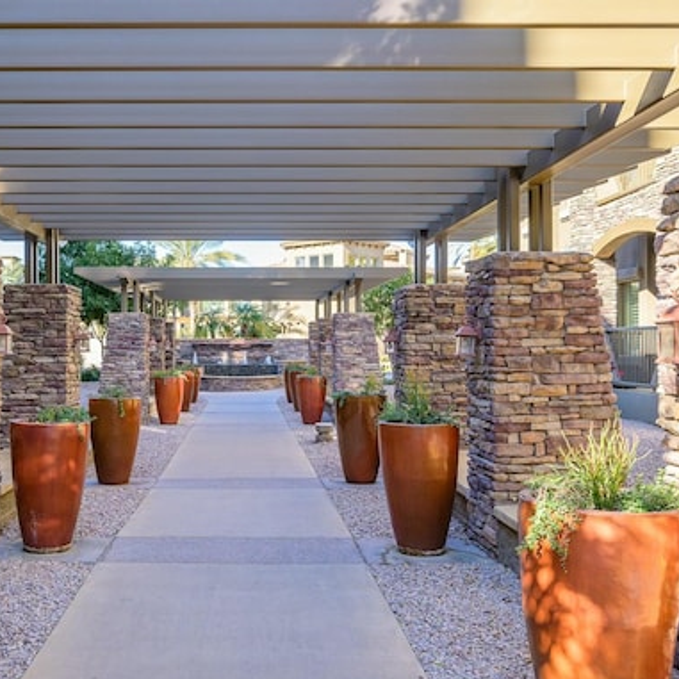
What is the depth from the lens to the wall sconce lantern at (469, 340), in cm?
644.9
